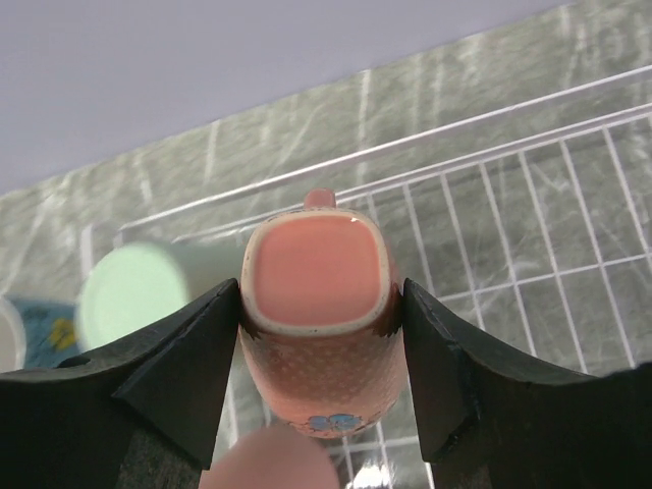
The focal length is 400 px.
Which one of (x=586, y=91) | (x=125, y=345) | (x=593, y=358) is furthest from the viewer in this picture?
(x=593, y=358)

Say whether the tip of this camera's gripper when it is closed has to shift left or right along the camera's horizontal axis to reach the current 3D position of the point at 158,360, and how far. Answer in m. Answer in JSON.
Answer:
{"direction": "left", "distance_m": 0.031}

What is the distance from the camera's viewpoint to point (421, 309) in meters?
0.116

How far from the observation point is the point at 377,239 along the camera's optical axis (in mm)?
131

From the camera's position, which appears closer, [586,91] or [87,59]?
[586,91]

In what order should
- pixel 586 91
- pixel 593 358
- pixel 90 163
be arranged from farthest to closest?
pixel 90 163, pixel 593 358, pixel 586 91

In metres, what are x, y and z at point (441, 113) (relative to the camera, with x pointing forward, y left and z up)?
(0.329, -0.089, 0.106)

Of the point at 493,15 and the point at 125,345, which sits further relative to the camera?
the point at 493,15

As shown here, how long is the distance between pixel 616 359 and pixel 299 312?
26.4 centimetres

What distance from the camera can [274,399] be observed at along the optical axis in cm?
14.5

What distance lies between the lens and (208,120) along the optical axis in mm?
382

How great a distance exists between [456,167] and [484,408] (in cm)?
27.6

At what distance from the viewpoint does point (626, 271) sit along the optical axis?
0.280m

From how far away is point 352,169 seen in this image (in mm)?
341

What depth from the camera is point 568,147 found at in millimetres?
301

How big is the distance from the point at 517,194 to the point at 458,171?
0.154 feet

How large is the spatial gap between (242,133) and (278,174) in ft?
0.185

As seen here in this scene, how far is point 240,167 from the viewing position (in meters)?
0.370

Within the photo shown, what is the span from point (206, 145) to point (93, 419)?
0.355 meters

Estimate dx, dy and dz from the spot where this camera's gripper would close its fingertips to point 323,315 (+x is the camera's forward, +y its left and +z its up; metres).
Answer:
(-0.028, -0.002, -0.004)

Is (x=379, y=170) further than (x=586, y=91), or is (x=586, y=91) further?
(x=379, y=170)

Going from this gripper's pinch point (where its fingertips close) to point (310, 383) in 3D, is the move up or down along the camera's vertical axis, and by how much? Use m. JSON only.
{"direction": "down", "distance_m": 0.028}

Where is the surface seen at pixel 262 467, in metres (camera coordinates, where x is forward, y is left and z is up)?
(0.223, 0.040, -0.126)

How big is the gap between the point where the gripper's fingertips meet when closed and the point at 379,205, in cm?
19.4

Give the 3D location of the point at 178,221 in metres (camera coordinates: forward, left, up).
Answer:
(0.379, 0.147, 0.020)

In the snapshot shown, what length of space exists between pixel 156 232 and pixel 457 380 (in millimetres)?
362

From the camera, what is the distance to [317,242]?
0.432 ft
